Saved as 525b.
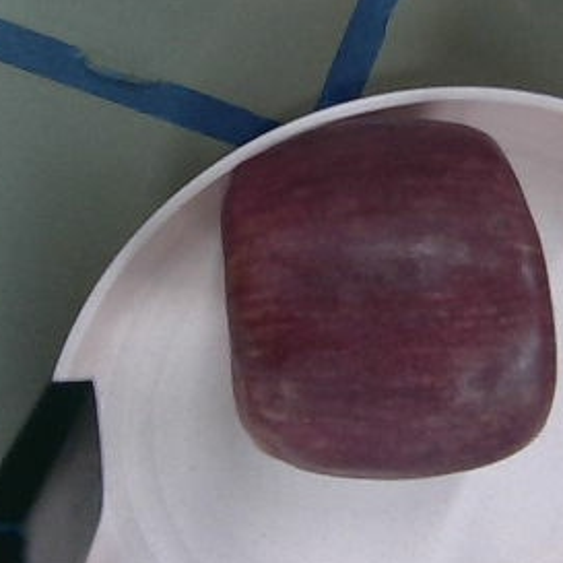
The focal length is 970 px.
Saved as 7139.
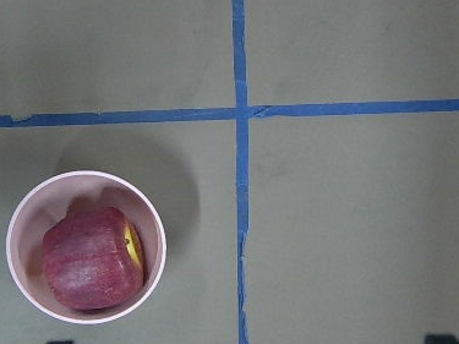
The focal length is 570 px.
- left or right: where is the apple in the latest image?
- Left
